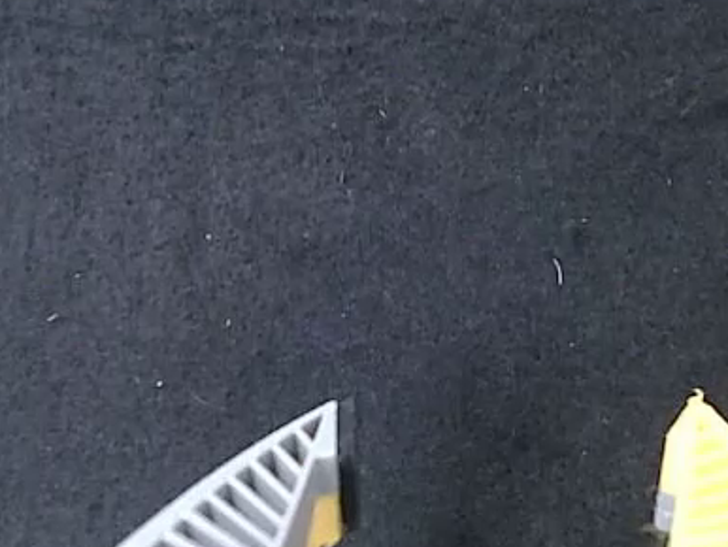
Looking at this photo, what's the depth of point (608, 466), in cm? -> 14.6
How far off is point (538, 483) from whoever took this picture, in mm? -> 147
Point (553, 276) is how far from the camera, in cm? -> 15.8
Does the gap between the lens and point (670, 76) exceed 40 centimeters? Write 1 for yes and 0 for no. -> 0
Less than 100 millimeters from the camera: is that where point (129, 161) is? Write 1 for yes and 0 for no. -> 0
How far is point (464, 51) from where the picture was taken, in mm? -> 177
